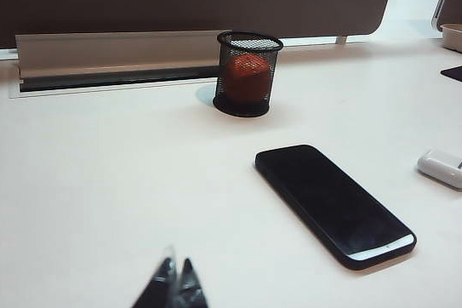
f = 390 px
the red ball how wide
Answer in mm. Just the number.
64
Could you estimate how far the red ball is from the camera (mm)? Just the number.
517
